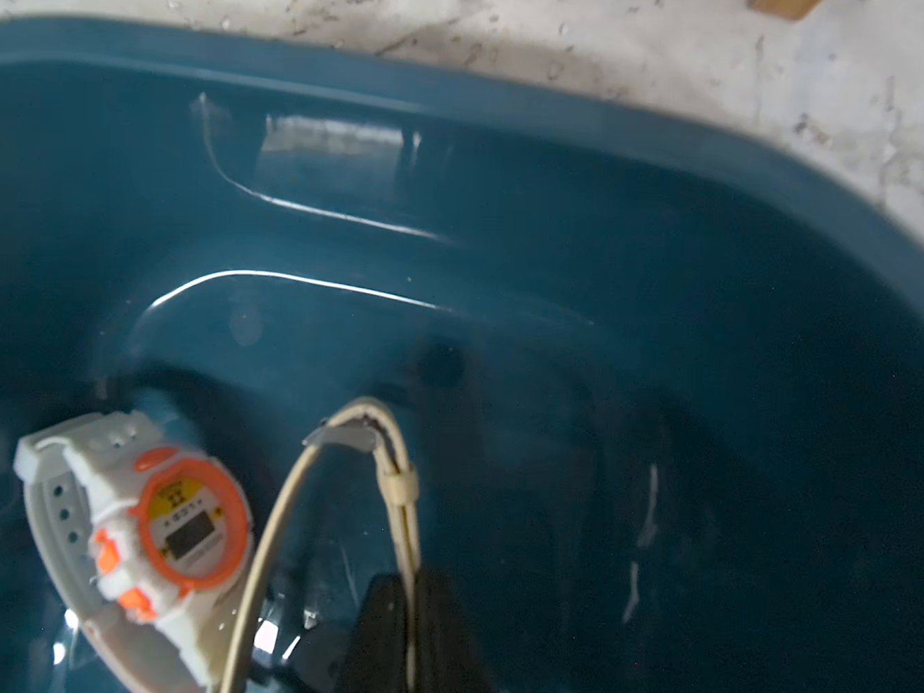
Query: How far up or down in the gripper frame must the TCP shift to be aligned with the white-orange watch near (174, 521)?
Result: Up 0.016 metres.
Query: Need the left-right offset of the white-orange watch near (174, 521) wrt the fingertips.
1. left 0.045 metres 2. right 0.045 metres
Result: 1.
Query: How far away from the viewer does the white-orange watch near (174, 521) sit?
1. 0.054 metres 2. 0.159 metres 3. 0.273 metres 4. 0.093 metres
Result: 4.
